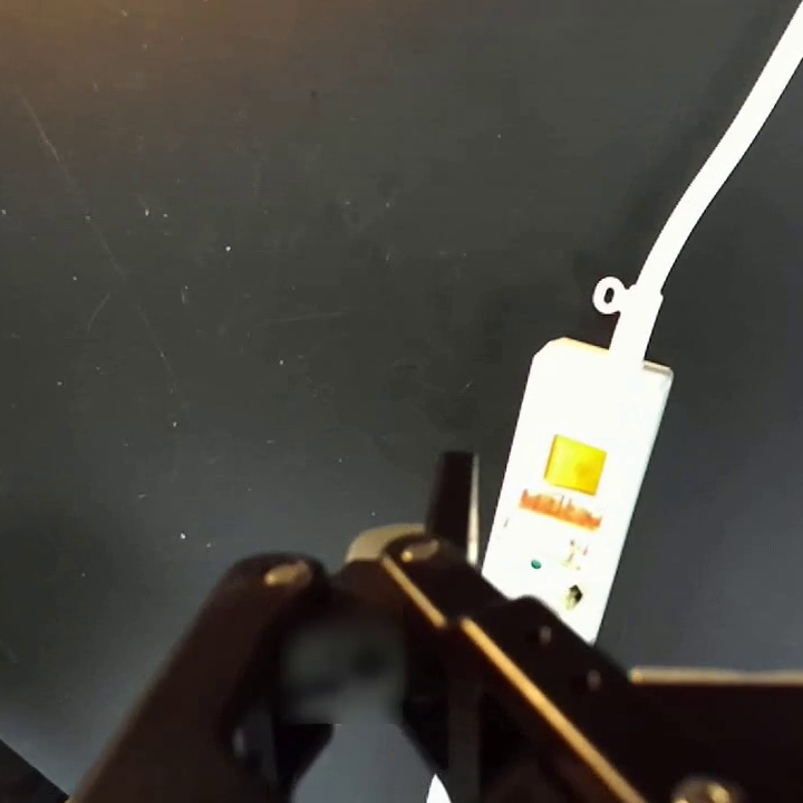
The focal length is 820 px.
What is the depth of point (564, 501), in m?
0.33
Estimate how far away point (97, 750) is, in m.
0.48
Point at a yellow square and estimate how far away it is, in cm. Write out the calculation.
Location: (573, 461)
Opposite edges: (549, 458), (601, 472)
Size in the image = √((601 - 549)² + (472 - 458)²) = 54 px
True size ≈ 2.1 cm
Depth = focal length × true size / size in the image = 820 × 2.1 / 54 = 31.9 cm
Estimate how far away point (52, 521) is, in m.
0.45
